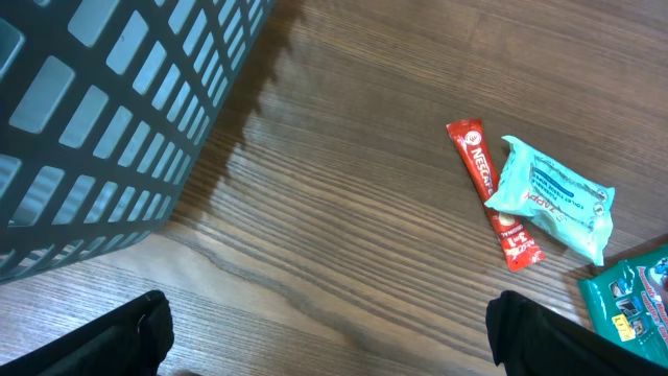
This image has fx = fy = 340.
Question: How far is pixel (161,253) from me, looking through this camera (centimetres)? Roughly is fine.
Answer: 31

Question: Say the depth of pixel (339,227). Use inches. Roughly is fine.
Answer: 13

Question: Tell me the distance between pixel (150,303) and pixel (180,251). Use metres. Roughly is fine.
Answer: 0.25

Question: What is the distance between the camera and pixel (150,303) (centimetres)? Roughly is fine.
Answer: 9

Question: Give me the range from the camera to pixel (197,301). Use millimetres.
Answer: 305

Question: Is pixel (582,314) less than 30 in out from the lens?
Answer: yes

